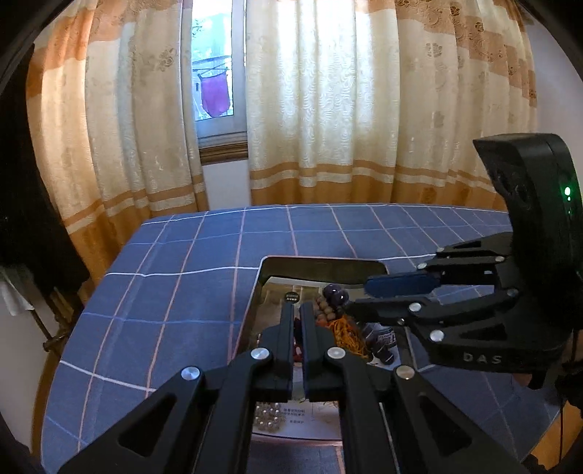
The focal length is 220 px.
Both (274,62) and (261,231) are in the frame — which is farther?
(274,62)

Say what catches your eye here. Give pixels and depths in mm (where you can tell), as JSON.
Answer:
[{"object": "orange tassel", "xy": [346, 331]}, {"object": "shallow metal tray", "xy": [266, 269], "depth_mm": 275}, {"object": "table", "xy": [182, 255], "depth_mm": 342}]

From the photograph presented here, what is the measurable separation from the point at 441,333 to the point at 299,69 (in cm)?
75.7

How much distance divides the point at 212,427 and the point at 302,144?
737mm

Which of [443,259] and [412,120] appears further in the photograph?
[412,120]

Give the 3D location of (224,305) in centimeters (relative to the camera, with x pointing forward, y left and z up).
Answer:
(26.1, 8.5, -6.6)

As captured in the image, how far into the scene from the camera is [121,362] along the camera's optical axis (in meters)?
0.175

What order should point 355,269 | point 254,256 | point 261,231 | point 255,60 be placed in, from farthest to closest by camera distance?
point 255,60
point 261,231
point 254,256
point 355,269

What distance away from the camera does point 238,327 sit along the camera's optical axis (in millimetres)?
235

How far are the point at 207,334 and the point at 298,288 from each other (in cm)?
12.6

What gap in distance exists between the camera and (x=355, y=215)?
1.457 ft

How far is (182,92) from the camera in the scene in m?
0.520

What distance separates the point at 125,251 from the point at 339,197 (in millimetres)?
709

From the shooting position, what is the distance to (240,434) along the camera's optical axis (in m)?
0.041

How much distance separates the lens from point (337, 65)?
53.4cm

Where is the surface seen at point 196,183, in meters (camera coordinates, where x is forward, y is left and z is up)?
(0.724, 0.349, 0.245)

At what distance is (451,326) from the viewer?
0.087m

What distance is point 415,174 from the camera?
0.798m
